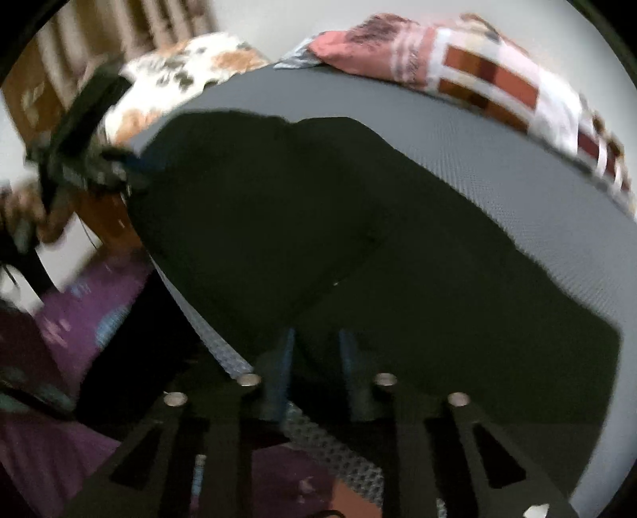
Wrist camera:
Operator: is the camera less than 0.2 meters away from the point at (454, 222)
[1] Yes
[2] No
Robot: 1
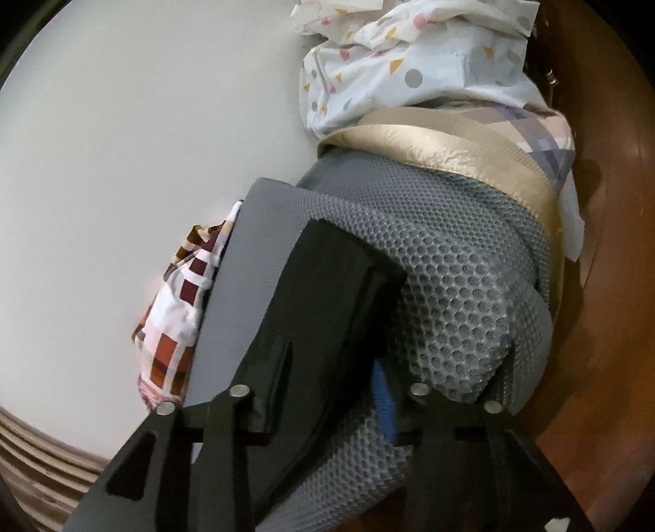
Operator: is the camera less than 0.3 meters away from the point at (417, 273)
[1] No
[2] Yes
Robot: 2
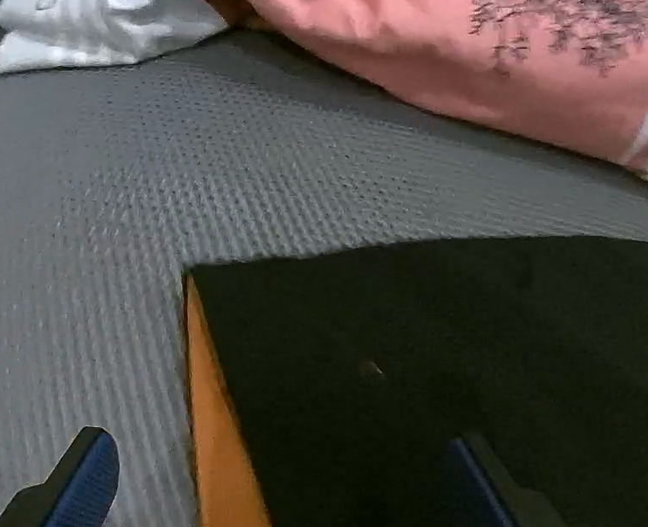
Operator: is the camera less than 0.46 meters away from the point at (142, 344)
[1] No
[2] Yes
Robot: 2
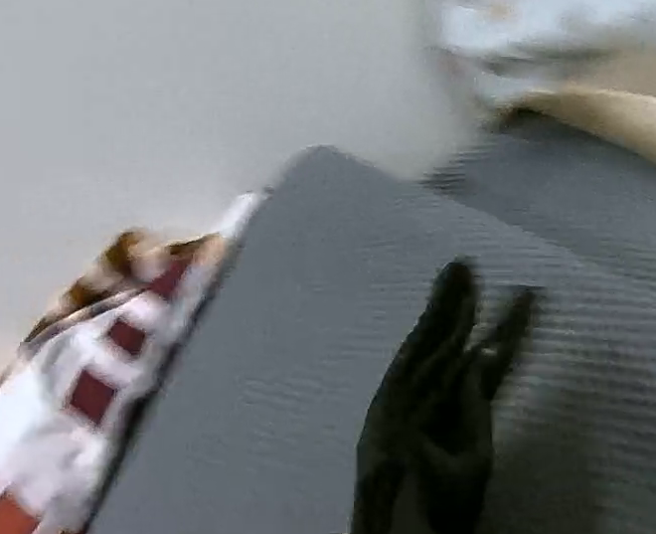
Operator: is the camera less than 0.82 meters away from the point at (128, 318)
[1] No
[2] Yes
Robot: 2
